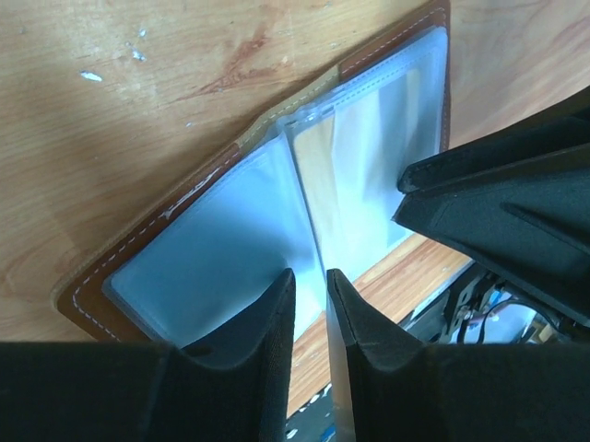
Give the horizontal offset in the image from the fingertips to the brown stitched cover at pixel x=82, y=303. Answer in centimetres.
6.0 cm to the left
